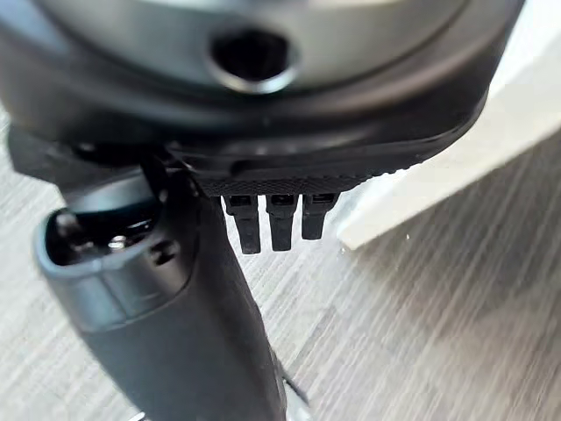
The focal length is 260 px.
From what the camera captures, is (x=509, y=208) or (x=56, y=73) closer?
(x=56, y=73)

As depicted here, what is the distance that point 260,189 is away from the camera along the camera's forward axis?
0.09 metres

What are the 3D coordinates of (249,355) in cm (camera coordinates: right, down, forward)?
(-1.1, 4.8, 9.3)

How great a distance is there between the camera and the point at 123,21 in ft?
0.13

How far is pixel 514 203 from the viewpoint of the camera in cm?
70.3

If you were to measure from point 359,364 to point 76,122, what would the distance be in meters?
0.66

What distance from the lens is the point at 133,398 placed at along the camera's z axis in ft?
0.24

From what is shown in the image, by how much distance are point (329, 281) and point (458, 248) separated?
1.103ft

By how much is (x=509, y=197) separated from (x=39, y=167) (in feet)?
3.04

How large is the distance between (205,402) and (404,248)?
0.64 meters

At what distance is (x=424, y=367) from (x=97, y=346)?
706 mm

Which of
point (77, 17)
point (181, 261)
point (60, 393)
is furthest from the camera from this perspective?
point (60, 393)

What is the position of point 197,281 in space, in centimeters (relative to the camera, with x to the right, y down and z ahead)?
(-2.0, 1.5, 6.4)

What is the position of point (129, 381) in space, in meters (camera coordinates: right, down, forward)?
(-0.040, 0.043, 0.070)

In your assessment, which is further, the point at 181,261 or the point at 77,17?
the point at 181,261

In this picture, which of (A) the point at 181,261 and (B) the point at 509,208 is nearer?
(A) the point at 181,261

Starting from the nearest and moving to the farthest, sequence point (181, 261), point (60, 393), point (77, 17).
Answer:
point (77, 17)
point (181, 261)
point (60, 393)

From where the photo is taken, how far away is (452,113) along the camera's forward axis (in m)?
0.06

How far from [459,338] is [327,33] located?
0.76 m

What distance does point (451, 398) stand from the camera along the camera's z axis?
1.905ft

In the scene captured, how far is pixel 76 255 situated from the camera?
0.198ft

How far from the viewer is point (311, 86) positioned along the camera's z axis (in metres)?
0.05

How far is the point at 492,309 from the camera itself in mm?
637
